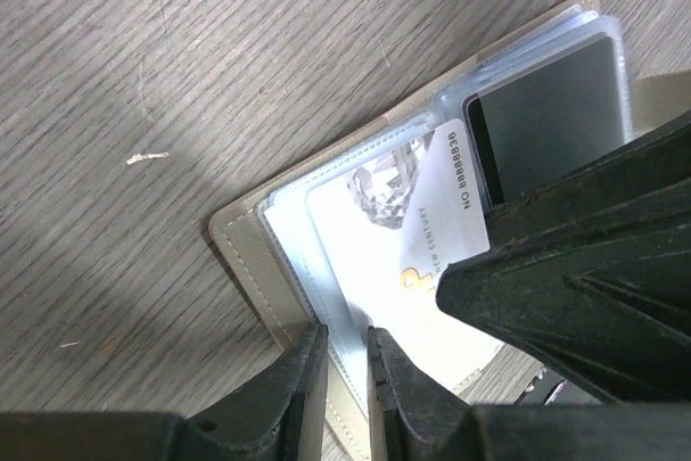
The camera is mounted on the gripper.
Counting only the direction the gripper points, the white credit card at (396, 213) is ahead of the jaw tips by 1.0 in.
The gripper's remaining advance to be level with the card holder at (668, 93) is 3.5 in.
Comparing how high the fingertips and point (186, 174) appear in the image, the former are lower.
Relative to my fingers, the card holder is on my right.
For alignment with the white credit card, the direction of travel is right.
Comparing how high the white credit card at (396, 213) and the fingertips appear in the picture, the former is higher.
